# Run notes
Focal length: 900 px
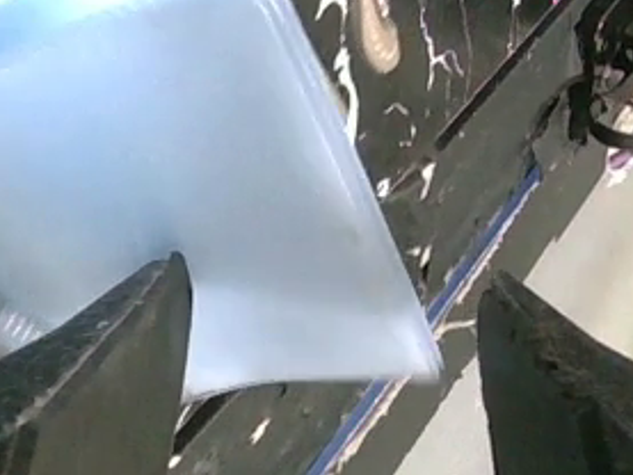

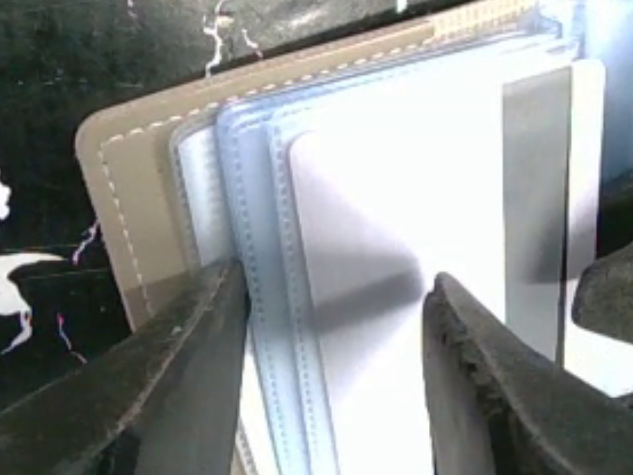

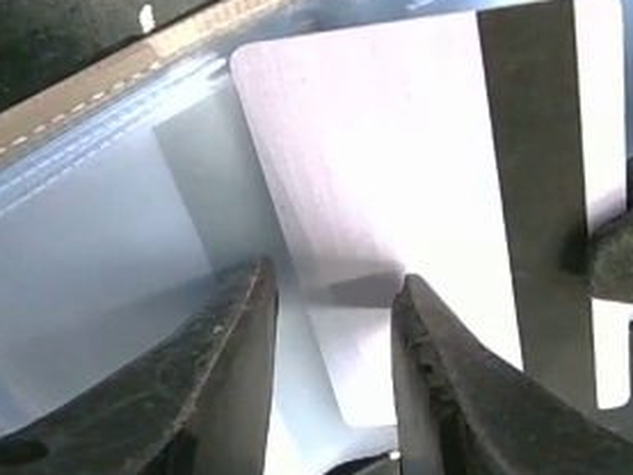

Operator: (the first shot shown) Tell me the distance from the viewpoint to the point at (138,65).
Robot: Looks like 11.7 cm.
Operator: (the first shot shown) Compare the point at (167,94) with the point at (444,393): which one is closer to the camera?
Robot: Looks like the point at (167,94).
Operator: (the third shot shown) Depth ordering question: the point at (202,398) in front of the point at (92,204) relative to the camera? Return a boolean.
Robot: true
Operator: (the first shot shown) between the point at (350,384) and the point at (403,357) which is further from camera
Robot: The point at (350,384), by depth.
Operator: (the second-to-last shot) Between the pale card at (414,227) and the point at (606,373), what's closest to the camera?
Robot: The nearer one is the pale card at (414,227).
